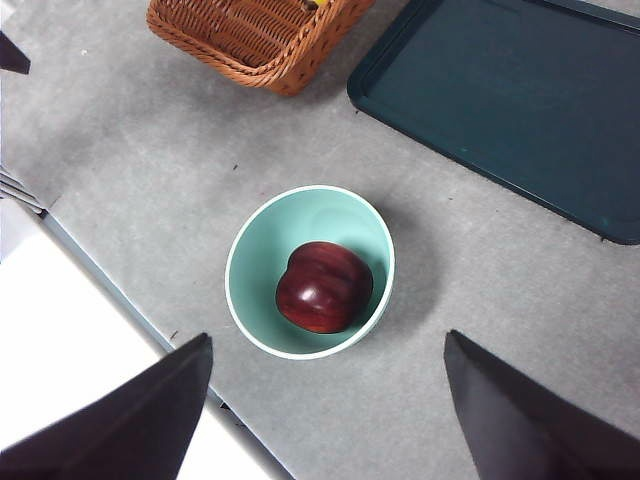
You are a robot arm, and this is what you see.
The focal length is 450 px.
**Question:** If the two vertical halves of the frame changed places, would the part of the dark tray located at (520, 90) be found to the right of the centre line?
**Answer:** no

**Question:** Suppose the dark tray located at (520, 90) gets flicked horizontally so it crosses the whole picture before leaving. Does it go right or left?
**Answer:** left

